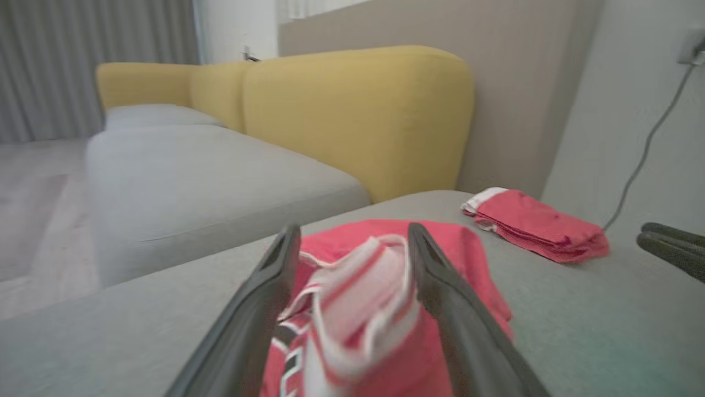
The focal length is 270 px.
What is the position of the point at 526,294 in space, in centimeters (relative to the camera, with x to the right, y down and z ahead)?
(18.3, 8.9, 28.0)

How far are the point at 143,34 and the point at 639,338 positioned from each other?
3.799m

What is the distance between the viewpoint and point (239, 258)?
312 millimetres

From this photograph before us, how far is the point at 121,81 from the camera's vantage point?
202.0 cm

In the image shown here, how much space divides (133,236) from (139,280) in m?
0.204

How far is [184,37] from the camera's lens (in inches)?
109.62

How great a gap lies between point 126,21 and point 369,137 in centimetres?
322.1

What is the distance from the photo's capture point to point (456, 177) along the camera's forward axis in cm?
89.2

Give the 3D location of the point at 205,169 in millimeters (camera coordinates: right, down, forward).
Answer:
(-353, -99, 639)

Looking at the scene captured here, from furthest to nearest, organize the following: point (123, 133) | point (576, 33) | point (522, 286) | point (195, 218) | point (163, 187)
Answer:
point (123, 133) > point (576, 33) > point (163, 187) > point (195, 218) > point (522, 286)

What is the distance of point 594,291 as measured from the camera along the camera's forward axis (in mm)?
297

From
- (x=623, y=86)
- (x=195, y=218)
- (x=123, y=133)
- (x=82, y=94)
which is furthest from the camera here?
(x=82, y=94)

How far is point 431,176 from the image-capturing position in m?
0.775

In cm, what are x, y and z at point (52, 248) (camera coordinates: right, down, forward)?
(-107.0, 13.7, 90.0)

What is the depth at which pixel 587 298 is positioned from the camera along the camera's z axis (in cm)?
28.4

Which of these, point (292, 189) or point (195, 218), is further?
point (292, 189)

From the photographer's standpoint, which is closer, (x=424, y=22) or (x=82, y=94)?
(x=424, y=22)

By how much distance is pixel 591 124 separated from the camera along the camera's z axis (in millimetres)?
822

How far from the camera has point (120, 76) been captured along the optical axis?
6.581 feet

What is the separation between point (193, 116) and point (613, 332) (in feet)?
6.618

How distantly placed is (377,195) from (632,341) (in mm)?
595

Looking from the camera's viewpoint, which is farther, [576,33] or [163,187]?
[576,33]

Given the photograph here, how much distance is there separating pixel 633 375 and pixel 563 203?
901 millimetres
